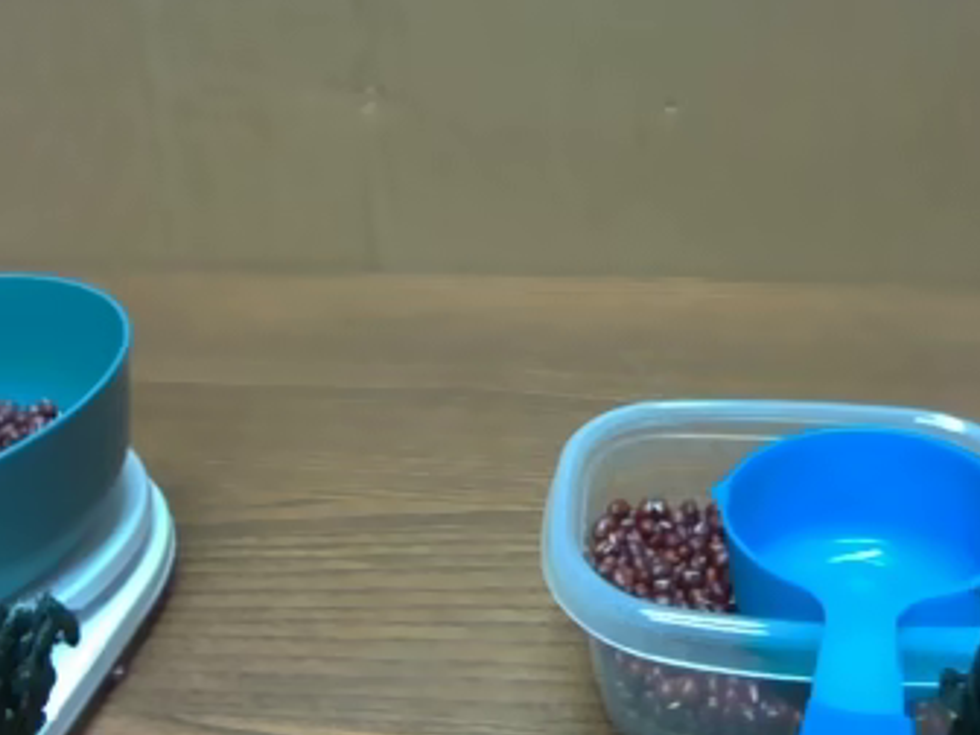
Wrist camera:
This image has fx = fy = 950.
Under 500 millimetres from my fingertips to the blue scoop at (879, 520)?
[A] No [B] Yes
B

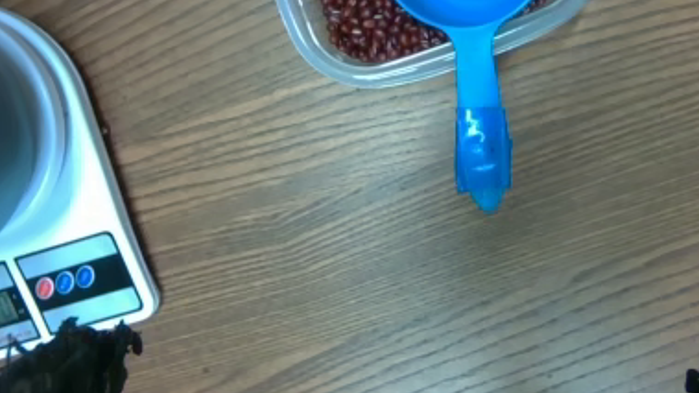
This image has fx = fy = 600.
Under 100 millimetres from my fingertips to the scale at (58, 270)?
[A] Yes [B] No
B

